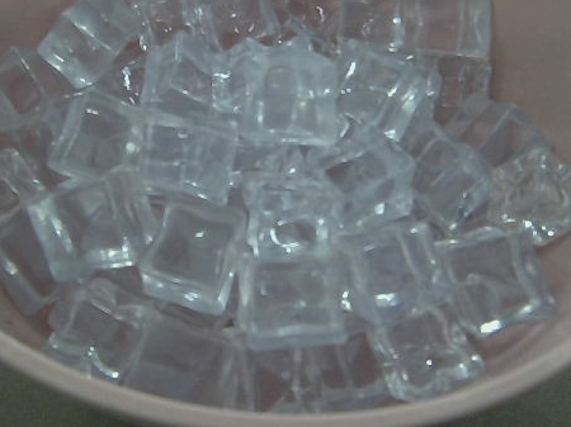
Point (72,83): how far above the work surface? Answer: Around 58 mm
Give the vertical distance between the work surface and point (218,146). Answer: Around 61 mm
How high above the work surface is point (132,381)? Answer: Around 56 mm
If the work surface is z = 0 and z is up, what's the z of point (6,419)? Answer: Around 0 mm
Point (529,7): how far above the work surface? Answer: Around 81 mm
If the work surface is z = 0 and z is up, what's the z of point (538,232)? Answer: Around 58 mm
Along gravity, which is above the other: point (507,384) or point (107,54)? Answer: Point (507,384)
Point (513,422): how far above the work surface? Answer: Around 0 mm
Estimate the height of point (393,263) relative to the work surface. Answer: Around 62 mm
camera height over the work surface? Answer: Around 194 mm
